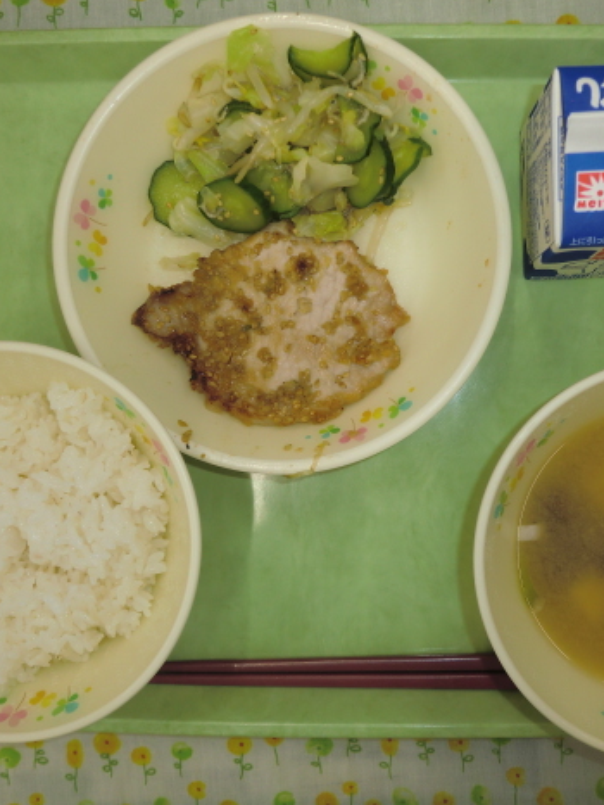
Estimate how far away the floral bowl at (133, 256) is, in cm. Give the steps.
Edge pixels: (51, 242), (512, 242)
True size: about 17.3 cm
Size in the image = 512 - 51 = 461 px
Focal length: about 830 px
Distance from the camera = focal length * true size / size in the image = 830 * 17.3 / 461 = 31.1 cm
